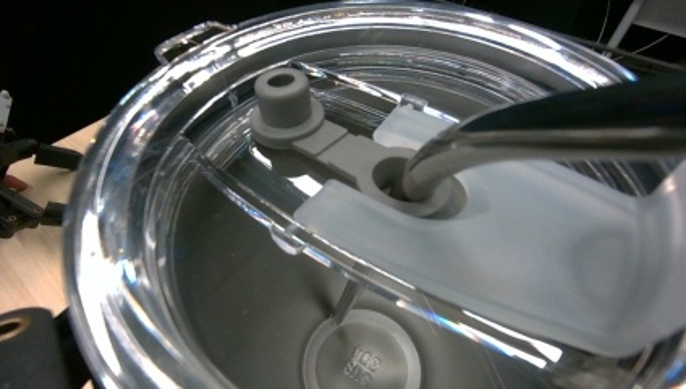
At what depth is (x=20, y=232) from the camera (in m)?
0.356

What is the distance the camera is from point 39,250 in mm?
345

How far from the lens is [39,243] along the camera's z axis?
34.9 centimetres

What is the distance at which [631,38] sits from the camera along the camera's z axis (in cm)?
171.1

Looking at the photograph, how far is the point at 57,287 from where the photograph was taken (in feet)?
1.054

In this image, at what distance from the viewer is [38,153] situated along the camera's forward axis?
0.377m

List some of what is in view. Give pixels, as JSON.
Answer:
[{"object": "metal straw", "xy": [549, 128]}, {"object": "grey stopper", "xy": [283, 99]}]

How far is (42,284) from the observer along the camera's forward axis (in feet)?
1.058
